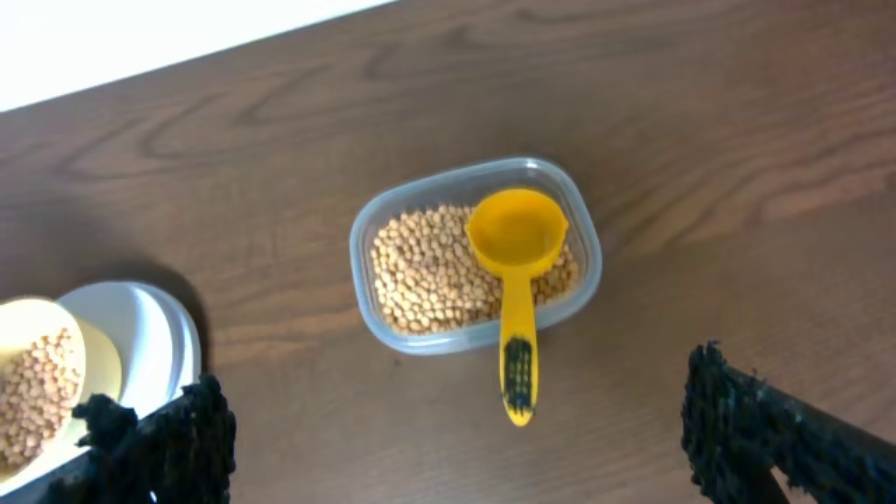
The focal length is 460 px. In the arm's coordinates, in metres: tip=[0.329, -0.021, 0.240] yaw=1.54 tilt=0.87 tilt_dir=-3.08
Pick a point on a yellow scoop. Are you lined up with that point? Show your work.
Yellow scoop: pixel (518, 224)
Where the gripper would land if it went straight down: (484, 448)
Error right in the picture ≈ 0.031 m
Error up in the picture ≈ 0.143 m
Picture right, in the arm's axes = (cos(yaw), sin(yaw)) = (cos(1.54), sin(1.54)) = (0.031, 1.000)
Picture up, in the arm's axes = (-sin(yaw), cos(yaw)) = (-1.000, 0.031)
Move = error right × picture right + error up × picture up = 0.031 × (0.031, 1.000) + 0.143 × (-1.000, 0.031) = (-0.142, 0.035) m
Goal = tip + move = (0.329, -0.021) + (-0.142, 0.035) = (0.187, 0.014) m
Length of the move = √((-0.142)² + 0.035²) = 0.146 m
Lined up (within 0.02 m)? 0.146 ≥ 0.02, so no
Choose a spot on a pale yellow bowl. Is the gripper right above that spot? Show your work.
Pale yellow bowl: pixel (35, 317)
Where the gripper would land if it went straight down: (484, 448)
Error right in the picture ≈ -0.315 m
Error up in the picture ≈ 0.081 m
Picture right, in the arm's axes = (cos(yaw), sin(yaw)) = (cos(1.54), sin(1.54)) = (0.031, 1.000)
Picture up, in the arm's axes = (-sin(yaw), cos(yaw)) = (-1.000, 0.031)
Move = error right × picture right + error up × picture up = -0.315 × (0.031, 1.000) + 0.081 × (-1.000, 0.031) = (-0.091, -0.312) m
Goal = tip + move = (0.329, -0.021) + (-0.091, -0.312) = (0.238, -0.333) m
Length of the move = √((-0.091)² + (-0.312)²) = 0.325 m
Lined up (within 0.02 m)? 0.325 ≥ 0.02, so no
